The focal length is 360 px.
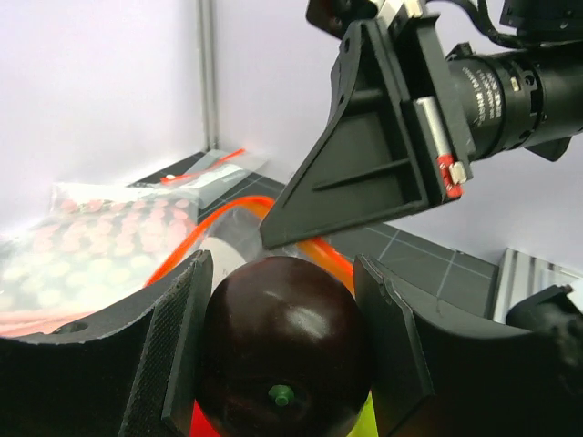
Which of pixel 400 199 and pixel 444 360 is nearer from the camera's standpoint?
pixel 444 360

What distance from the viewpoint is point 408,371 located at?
8.6 cm

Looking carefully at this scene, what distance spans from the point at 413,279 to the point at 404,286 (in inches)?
20.26

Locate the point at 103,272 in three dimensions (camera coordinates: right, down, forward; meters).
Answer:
(-0.283, 0.078, 0.532)

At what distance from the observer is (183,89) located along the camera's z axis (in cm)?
81.3

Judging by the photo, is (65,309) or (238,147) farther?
(238,147)

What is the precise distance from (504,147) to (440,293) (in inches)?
16.51

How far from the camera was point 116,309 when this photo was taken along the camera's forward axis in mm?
88

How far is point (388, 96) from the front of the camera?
0.17m

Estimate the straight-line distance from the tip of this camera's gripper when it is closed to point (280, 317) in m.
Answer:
0.05

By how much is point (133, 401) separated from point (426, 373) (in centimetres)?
6.2

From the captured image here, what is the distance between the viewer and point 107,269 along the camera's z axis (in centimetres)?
53.6

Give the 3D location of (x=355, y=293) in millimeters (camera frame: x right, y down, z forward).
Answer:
(26, 30, 146)

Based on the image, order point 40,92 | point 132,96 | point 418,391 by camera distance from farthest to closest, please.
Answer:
point 132,96, point 40,92, point 418,391

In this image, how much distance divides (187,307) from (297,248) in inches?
3.05

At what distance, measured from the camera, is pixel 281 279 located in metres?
0.11

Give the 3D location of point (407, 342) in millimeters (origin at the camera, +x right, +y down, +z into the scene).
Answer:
(28, 30, 86)

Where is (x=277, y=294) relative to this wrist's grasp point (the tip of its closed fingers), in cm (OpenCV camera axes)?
(-0.1, 0.3, -4.6)

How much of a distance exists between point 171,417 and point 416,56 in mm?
176

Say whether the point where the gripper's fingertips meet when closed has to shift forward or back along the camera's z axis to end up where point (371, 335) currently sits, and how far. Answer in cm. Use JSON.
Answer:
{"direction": "back", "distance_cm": 2.8}

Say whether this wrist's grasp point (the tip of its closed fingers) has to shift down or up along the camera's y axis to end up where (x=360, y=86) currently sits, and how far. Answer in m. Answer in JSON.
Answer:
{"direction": "up", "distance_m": 0.085}

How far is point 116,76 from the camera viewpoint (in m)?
0.67

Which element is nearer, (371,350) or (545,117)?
(371,350)

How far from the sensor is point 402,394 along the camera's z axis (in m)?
0.09

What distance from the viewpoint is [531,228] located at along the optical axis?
2.077 ft

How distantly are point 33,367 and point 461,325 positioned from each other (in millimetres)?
75

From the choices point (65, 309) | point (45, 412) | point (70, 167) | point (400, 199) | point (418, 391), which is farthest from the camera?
point (70, 167)
